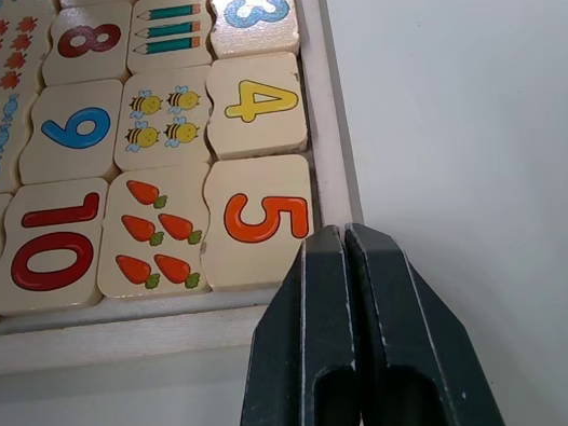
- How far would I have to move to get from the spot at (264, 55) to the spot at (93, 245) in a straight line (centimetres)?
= 7.5
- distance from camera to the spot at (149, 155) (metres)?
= 0.119
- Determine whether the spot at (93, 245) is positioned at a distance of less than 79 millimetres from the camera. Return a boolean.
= False
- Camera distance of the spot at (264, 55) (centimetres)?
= 13.0
